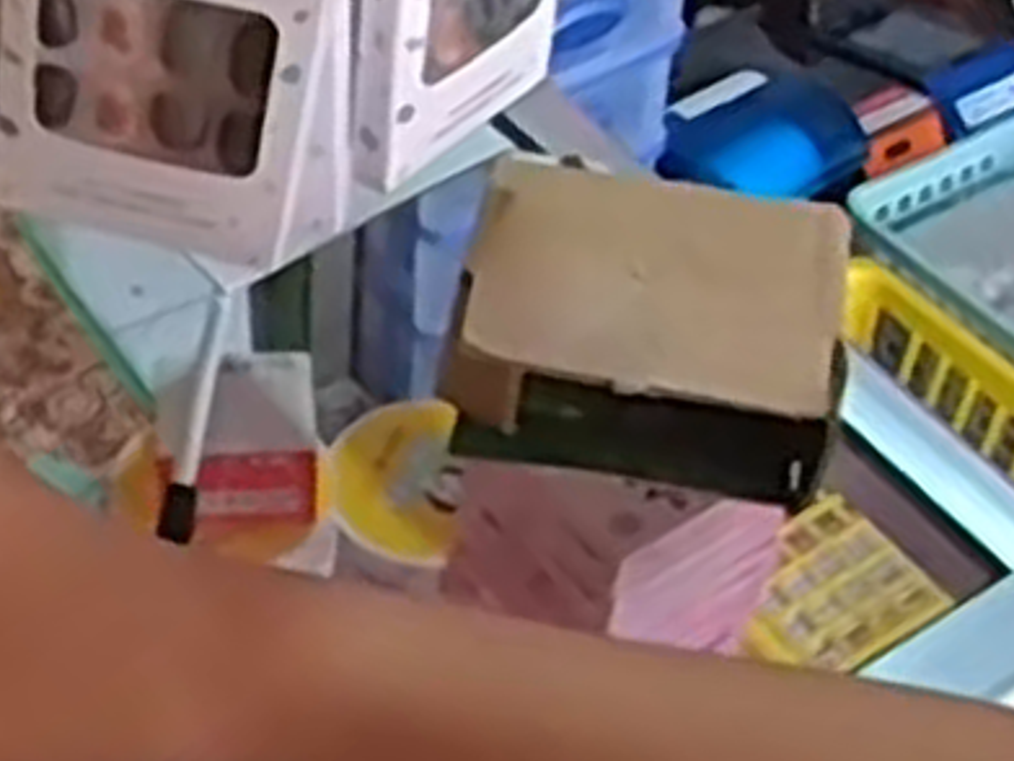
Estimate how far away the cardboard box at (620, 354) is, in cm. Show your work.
Opposite edges: (457, 303), (845, 365)
Real size: about 10.7 cm
Size in the image = sqrt((845 - 457)^2 + (365 - 303)^2) = 393 px
Focal length: about 1850 px
Distance from the camera = focal length * real size / size in the image = 1850 * 10.7 / 393 = 50.4 cm
